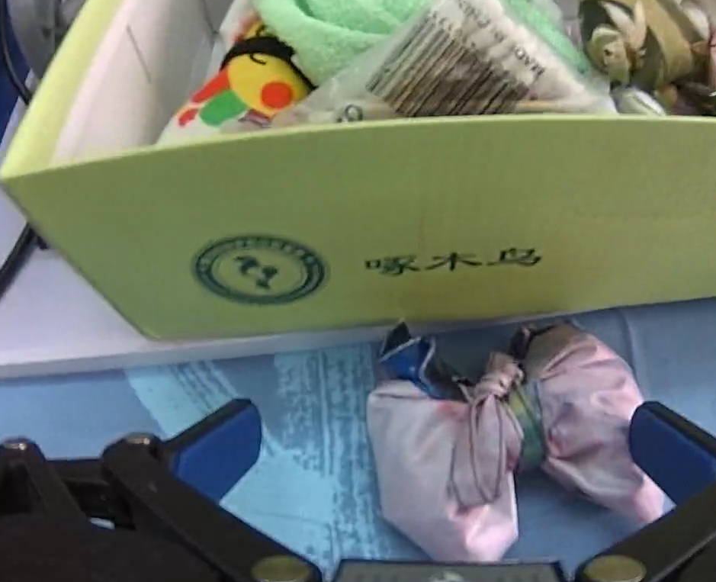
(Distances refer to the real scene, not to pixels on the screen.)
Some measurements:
Input: What's the straight distance from the spot at (534, 421) over to the spot at (205, 49)? Tell me briefly.
Output: They're about 0.203 meters apart.
Input: between the spot at (205, 49) and the spot at (49, 334) which is further from camera
Tell me briefly.
Output: I'd go with the spot at (205, 49).
Input: Range to the spot at (276, 133)? Tell me briefly.
Output: The depth is 0.099 meters.
Input: I need to know: is the spot at (368, 149) nearer the camera than the spot at (534, 421) is?
Output: yes
Input: what is distance of the spot at (701, 128) to the camera
Tell me briefly.
Output: Depth: 0.094 meters.
Input: How far does the camera sit from the spot at (319, 295)? Tell me briefly.
Output: Its depth is about 0.155 meters.
Input: The spot at (701, 128) from the spot at (276, 133), distance? Tell me briefly.
Output: Close to 0.082 meters.
